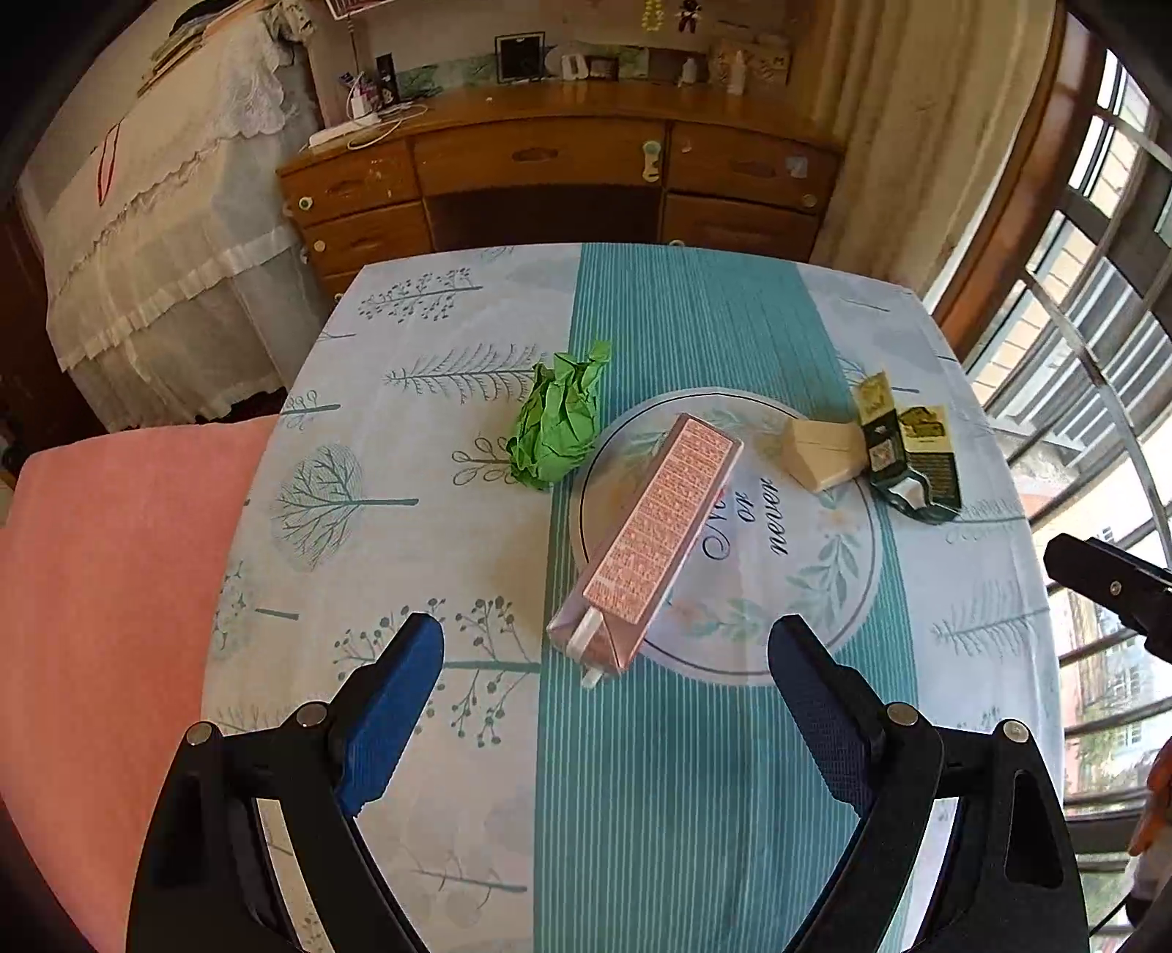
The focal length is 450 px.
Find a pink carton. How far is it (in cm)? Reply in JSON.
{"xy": [652, 539], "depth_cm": 20.2}
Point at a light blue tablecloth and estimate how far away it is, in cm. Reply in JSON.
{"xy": [455, 808], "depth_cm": 18.5}
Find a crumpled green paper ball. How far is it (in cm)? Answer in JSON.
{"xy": [559, 418], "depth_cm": 25.1}
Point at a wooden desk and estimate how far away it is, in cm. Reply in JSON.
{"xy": [541, 160], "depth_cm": 65.4}
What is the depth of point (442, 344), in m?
0.334
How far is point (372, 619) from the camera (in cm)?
23.2
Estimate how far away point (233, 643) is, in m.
0.216
